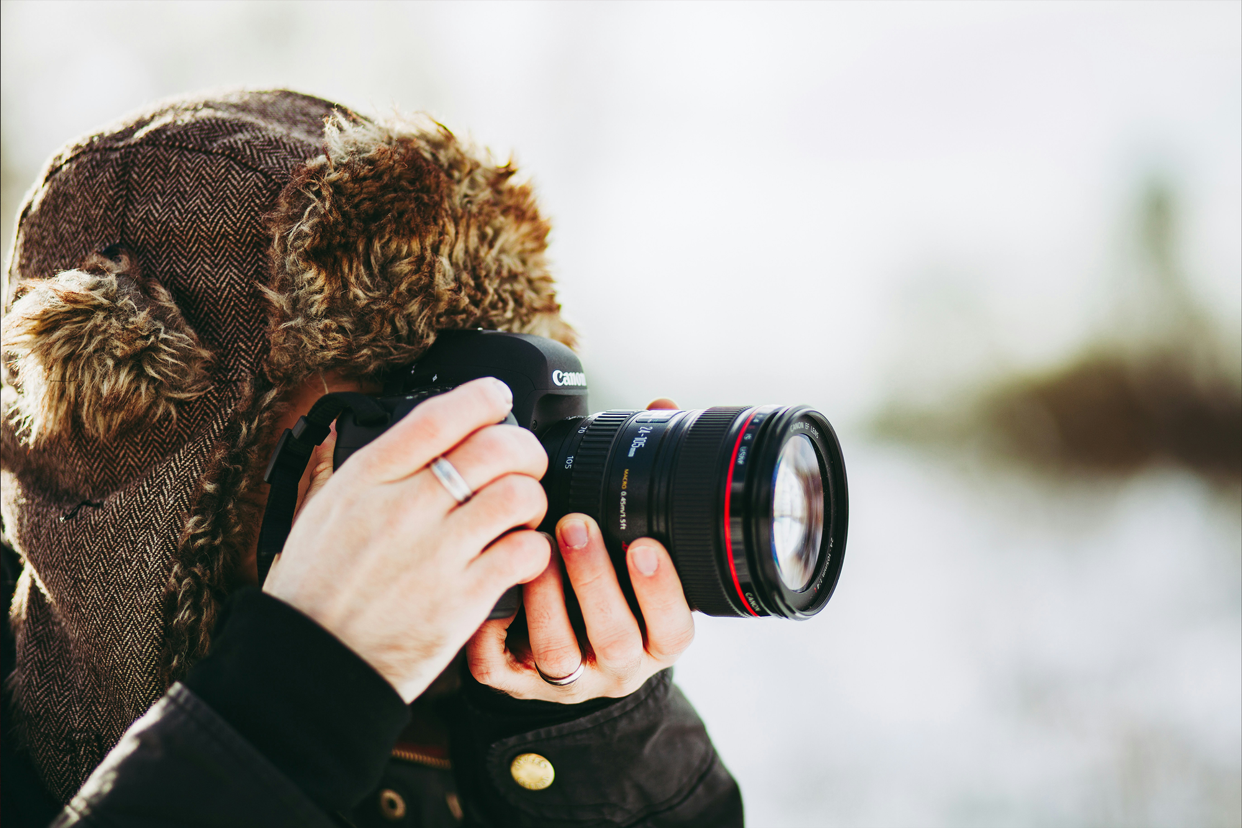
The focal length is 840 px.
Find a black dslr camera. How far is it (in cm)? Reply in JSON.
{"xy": [632, 474], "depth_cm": 33.6}
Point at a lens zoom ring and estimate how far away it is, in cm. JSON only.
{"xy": [702, 511], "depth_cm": 32.1}
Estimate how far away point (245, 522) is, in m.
0.357
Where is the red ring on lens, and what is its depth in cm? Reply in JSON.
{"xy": [726, 515], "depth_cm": 31.7}
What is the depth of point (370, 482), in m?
0.283
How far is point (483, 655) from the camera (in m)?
0.364
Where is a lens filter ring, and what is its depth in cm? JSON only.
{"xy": [767, 512], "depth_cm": 31.1}
